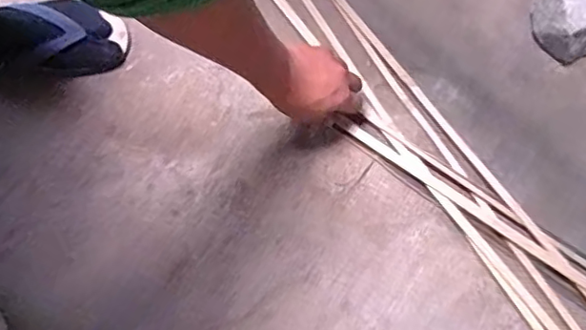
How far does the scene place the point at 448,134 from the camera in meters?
0.730

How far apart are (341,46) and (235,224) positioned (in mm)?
273

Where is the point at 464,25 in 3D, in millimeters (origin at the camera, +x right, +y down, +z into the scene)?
(246, -200, 815)

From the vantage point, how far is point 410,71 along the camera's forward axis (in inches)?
30.37

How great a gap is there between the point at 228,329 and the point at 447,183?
30.6cm

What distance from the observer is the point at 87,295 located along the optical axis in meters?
0.704

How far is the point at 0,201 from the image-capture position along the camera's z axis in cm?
74.8

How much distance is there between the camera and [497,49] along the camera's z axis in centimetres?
79.1

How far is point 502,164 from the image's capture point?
72.4 centimetres

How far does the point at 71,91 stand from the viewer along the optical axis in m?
0.787

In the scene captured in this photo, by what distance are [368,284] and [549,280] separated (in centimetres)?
20.6

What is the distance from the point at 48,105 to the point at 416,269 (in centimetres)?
50.9

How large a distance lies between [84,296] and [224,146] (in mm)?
235

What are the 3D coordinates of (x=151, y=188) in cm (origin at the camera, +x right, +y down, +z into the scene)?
(-17.0, 2.7, 74.5)

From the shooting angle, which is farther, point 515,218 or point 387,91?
point 387,91

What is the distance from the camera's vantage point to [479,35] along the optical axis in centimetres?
80.4

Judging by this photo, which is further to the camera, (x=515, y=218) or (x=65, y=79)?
(x=65, y=79)

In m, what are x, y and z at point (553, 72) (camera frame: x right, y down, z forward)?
(0.351, -0.124, 0.761)

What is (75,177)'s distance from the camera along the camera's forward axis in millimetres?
757

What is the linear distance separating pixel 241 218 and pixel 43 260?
23.2 cm

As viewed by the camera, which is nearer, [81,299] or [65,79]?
[81,299]
